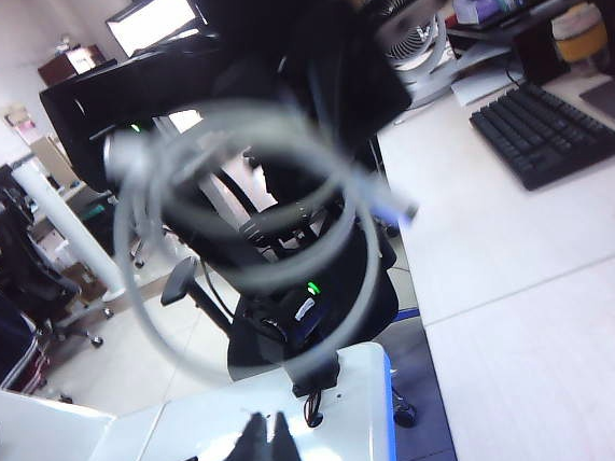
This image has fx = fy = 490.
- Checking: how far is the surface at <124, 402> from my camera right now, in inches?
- 95.8 in, roughly.
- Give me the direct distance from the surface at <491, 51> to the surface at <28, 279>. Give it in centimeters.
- About 313.0 cm apart.
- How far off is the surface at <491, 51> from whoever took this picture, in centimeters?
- About 121.7 cm.
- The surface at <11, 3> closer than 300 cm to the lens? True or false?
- False.
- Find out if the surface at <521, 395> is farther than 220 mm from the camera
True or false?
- True.
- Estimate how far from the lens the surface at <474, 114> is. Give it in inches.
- It's 40.4 in away.
